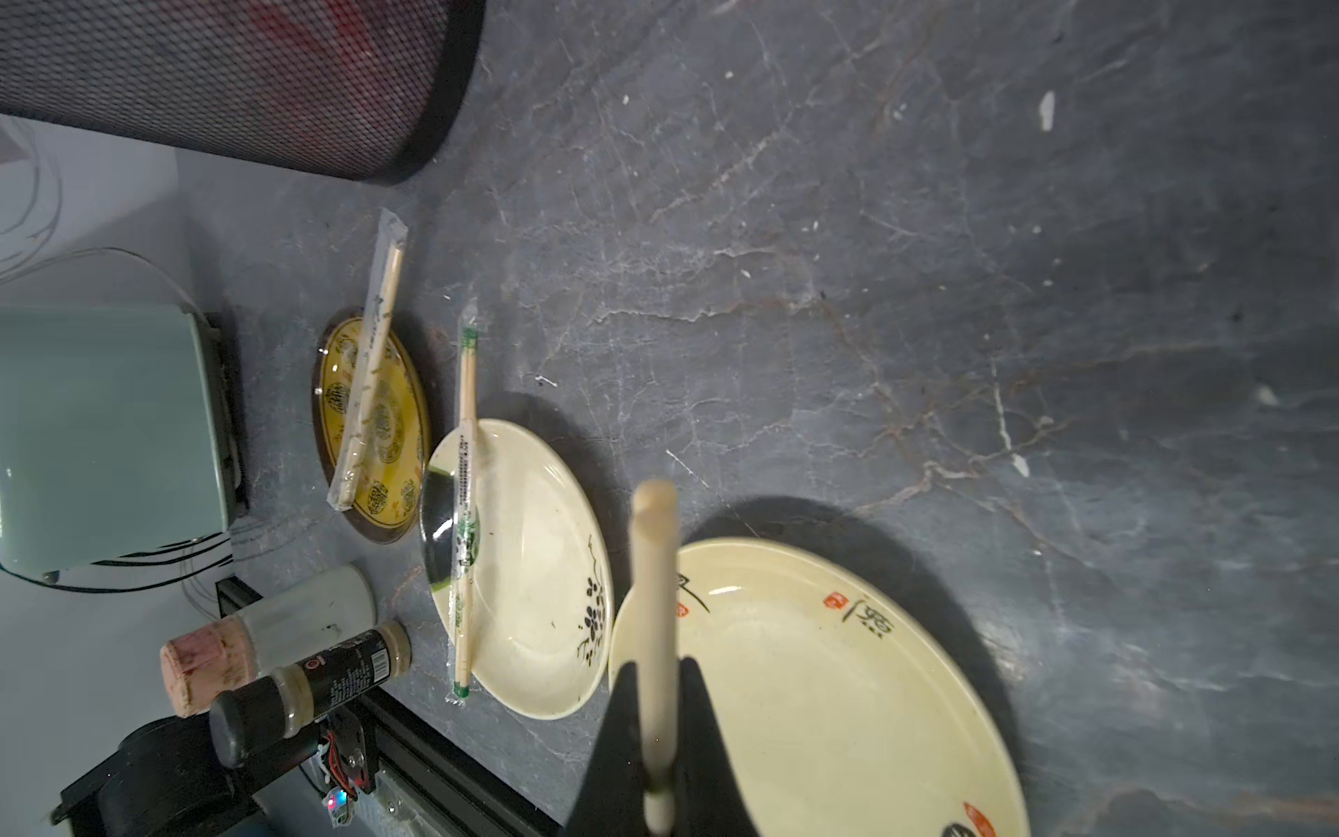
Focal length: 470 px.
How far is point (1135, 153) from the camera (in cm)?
11.5
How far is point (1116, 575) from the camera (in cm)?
12.7
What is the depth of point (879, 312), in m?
0.151
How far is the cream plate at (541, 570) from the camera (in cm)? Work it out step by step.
Actual span ≈ 13.8 cm
Edges: (541, 718), (543, 442)
Apparent span = sqrt((543 - 541)^2 + (718 - 442)^2) = 276 px
Distance = focal length * actual span / apparent span = 470 * 13.8 / 276 = 23.5 cm
